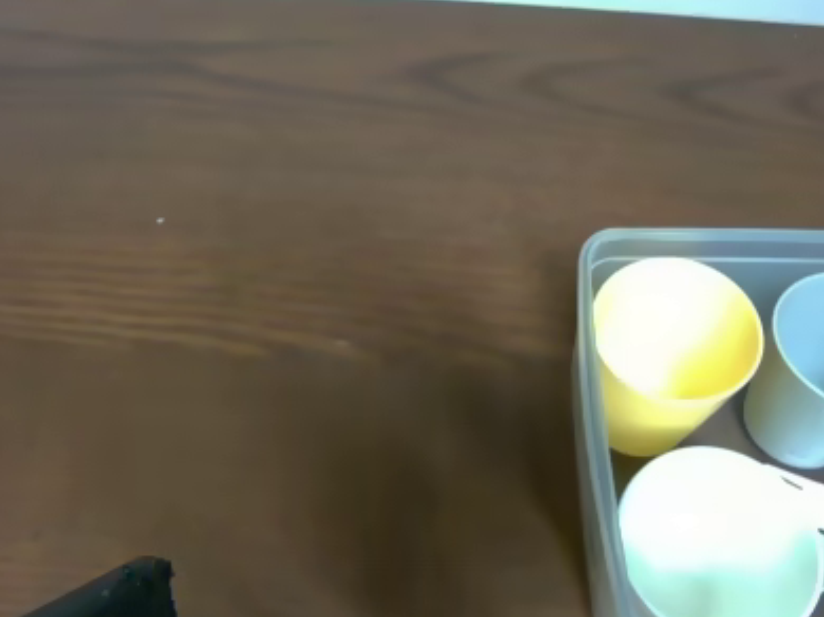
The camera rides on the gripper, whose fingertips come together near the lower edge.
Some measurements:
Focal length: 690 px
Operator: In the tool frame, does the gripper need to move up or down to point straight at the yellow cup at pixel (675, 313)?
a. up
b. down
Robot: b
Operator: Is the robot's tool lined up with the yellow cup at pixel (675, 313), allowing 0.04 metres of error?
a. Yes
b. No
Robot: b
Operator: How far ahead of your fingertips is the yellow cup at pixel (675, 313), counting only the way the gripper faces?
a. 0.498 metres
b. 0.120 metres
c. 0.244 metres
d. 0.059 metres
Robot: c
